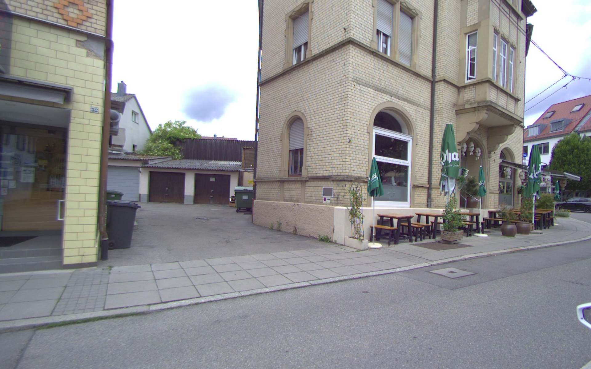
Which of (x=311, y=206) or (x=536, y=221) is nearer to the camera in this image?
(x=311, y=206)

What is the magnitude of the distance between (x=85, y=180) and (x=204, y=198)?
17.1 m

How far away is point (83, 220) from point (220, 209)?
12769 mm

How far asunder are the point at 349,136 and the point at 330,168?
1.04 metres

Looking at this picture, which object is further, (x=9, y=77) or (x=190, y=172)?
(x=190, y=172)

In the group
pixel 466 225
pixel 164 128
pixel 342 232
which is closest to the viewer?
pixel 342 232

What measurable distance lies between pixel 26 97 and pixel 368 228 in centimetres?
812

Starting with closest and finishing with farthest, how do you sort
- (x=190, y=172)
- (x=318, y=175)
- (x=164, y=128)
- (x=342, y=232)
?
1. (x=342, y=232)
2. (x=318, y=175)
3. (x=190, y=172)
4. (x=164, y=128)

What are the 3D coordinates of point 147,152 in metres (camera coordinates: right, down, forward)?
(-13.11, -2.84, 26.48)

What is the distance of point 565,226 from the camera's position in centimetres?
1411

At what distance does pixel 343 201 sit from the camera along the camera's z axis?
8.61 metres

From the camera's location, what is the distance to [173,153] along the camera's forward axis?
27.3 m

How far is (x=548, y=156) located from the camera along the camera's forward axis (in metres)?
38.5

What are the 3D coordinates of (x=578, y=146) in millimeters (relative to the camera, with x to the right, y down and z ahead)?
(32952, -4584, 35516)

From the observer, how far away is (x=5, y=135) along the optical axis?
8340mm

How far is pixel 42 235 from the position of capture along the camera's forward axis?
6583mm

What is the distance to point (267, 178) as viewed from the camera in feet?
38.0

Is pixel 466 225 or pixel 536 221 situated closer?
pixel 466 225

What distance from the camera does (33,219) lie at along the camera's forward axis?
22.0 ft

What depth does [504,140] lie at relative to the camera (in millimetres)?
16062

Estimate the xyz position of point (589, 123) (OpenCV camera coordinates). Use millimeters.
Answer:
(38090, -7952, 39584)

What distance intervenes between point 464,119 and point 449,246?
5.81 meters

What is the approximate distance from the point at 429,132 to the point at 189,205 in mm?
14110
